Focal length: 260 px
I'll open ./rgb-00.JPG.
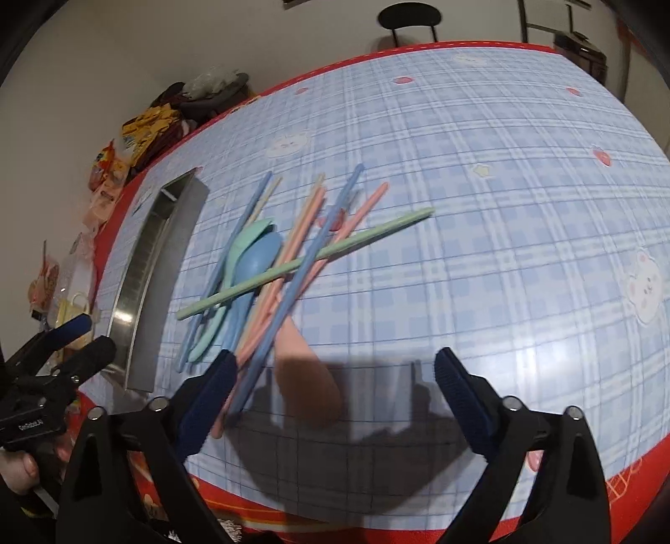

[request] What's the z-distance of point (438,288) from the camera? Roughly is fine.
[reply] Looks like 15 cm.
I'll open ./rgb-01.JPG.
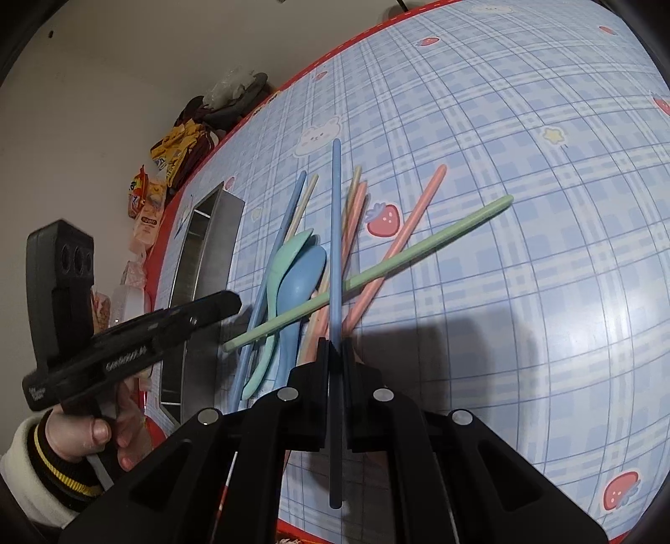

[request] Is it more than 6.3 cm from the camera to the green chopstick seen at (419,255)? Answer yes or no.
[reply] yes
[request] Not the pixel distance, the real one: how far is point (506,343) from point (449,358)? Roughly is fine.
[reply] Around 3 cm.
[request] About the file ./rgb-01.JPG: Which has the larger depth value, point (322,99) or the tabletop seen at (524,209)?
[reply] Probably point (322,99).
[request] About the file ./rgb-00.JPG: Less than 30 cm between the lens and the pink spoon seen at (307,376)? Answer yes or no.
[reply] yes
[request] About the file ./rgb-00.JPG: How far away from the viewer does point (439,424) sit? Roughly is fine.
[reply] I'd say 12 cm.
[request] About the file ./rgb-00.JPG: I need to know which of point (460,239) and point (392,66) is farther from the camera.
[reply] Point (392,66) is deeper.
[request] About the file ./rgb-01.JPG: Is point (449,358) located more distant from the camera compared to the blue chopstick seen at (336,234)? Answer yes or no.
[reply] no
